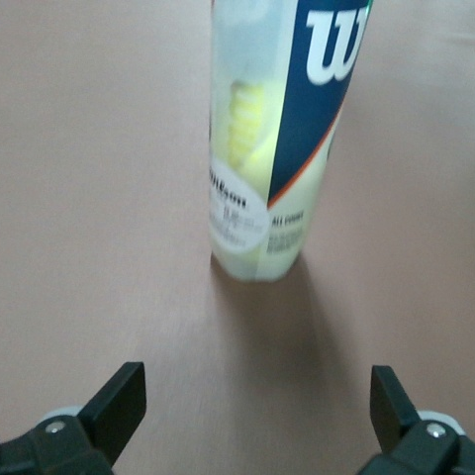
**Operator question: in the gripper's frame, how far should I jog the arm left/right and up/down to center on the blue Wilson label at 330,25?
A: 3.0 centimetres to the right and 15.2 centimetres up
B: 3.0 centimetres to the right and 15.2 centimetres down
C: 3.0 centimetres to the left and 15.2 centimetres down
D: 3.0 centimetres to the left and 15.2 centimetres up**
A

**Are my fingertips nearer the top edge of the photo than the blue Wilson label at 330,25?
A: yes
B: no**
B

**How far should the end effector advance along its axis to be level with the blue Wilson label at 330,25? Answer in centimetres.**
0.8 centimetres

